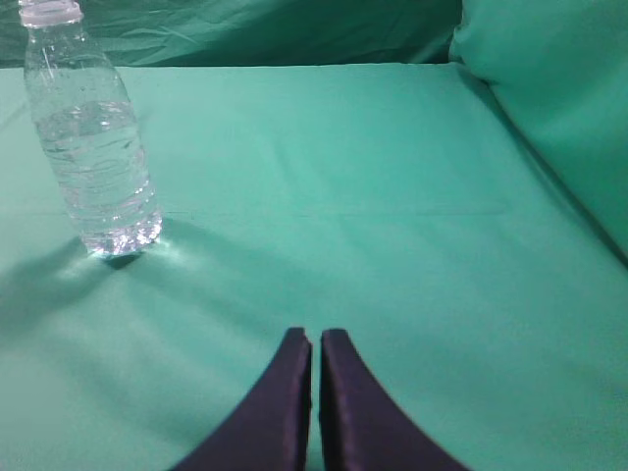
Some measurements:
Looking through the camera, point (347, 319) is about 12 inches away.
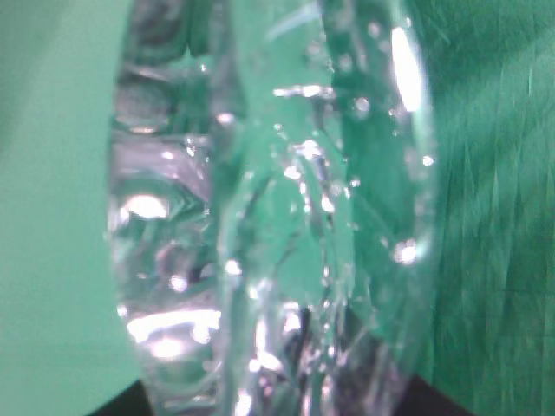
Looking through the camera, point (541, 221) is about 14 inches away.
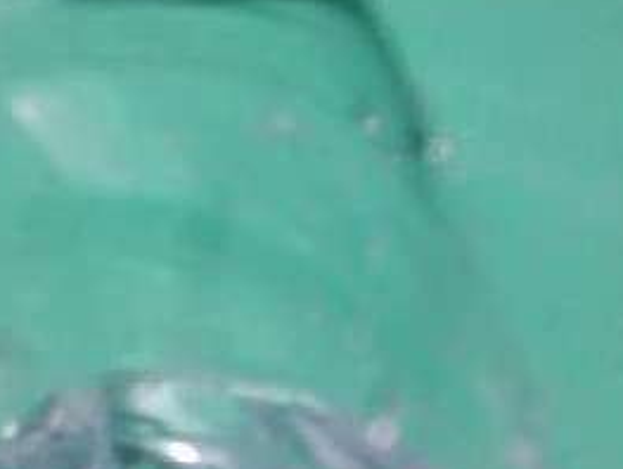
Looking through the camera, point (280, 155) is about 12 inches away.
